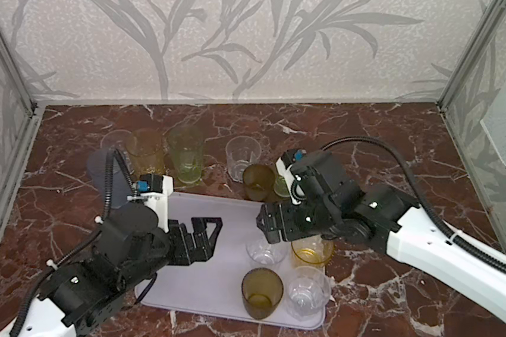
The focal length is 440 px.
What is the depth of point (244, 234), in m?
0.887
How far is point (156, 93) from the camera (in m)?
1.260
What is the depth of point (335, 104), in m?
1.244
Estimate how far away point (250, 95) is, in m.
1.274
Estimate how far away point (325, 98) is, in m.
1.282
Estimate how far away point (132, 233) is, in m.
0.553
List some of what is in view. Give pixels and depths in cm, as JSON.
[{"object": "clear cup behind blue", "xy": [125, 140], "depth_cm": 105.0}, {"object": "tall green plastic cup", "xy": [188, 171], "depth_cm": 101.4}]
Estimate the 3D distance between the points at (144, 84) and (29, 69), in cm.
31.0
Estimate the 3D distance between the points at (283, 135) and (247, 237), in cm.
38.0
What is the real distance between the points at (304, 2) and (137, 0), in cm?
39.7
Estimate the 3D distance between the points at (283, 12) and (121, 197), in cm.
59.2
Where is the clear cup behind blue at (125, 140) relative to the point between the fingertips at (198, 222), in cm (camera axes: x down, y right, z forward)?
-14.5, -18.7, 28.5
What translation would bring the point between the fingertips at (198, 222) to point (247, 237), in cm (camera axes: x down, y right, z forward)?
5.1, 9.3, 11.6
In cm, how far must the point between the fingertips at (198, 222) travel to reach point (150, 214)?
18.7
